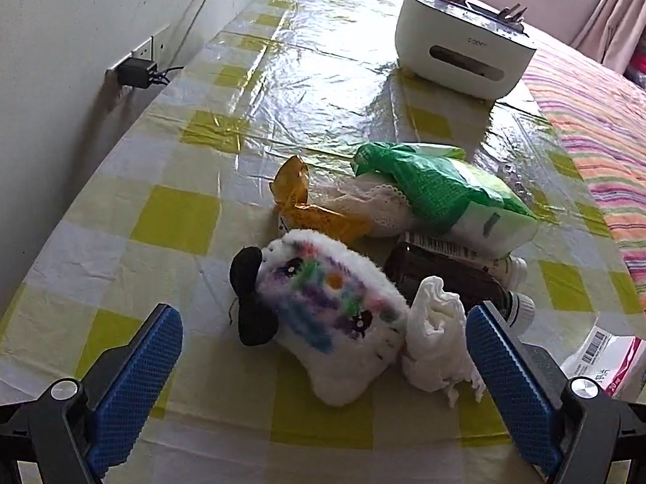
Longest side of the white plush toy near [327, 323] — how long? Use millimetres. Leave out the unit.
103
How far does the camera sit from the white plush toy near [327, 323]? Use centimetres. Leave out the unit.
19
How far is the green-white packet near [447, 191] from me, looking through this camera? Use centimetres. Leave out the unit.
24
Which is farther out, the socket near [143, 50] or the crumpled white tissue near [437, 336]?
socket
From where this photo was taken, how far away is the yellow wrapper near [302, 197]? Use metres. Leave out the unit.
0.24
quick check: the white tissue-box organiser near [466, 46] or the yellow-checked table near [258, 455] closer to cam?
yellow-checked table
